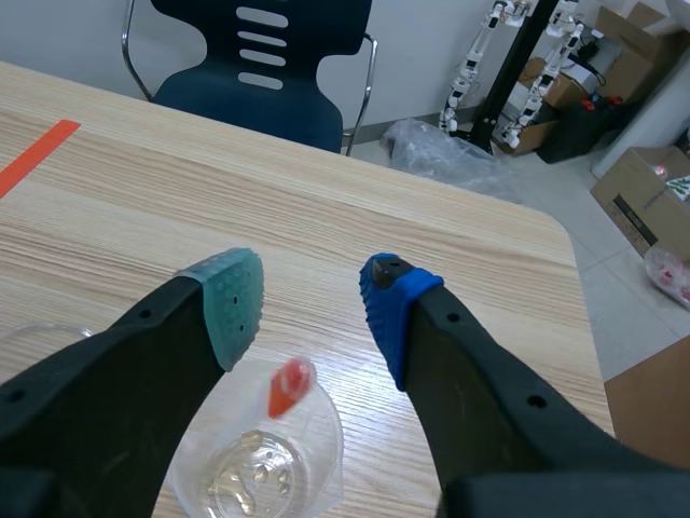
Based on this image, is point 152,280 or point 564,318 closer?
point 152,280

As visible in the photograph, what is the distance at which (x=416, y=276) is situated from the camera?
97mm

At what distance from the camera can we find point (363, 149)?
162.3cm

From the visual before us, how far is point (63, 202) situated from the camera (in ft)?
1.16

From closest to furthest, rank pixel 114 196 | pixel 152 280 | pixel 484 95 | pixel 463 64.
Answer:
pixel 152 280
pixel 114 196
pixel 463 64
pixel 484 95

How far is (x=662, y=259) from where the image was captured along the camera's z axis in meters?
1.51

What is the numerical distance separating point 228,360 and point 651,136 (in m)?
2.07

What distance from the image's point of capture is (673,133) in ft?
5.43

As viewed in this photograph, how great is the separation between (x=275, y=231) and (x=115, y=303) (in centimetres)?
14.1

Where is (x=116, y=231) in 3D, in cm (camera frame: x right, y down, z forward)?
(-19.5, -2.1, 34.9)

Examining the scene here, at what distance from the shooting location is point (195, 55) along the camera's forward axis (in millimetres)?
1053

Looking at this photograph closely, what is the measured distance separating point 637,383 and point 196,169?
764 millimetres

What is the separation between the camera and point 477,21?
57.28 inches

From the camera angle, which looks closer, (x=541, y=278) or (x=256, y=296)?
(x=256, y=296)

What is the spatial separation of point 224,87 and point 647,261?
155.2 cm

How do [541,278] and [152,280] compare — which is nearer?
[152,280]

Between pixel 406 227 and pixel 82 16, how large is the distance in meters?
0.94

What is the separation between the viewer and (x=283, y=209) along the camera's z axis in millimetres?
402

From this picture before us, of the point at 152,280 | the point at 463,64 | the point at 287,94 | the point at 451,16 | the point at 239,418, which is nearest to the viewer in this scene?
the point at 239,418

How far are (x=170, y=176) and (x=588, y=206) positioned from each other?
1747 mm

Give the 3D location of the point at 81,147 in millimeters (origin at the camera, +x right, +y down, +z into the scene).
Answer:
(-256, -104, 395)

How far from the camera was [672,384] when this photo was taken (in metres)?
0.64

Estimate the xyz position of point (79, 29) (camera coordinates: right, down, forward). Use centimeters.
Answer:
(-60.1, -50.1, 91.8)
